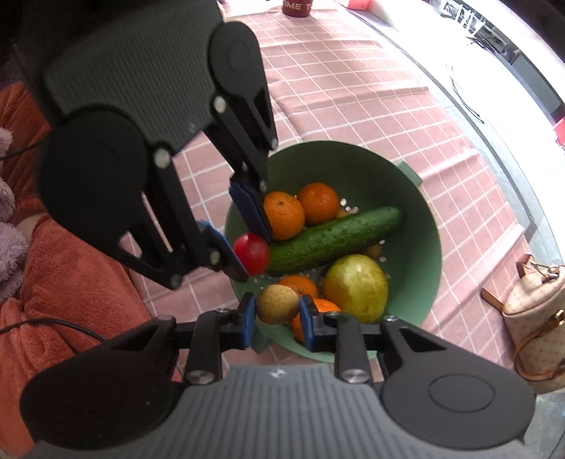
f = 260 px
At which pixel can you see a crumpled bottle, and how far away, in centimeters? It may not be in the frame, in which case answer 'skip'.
skip
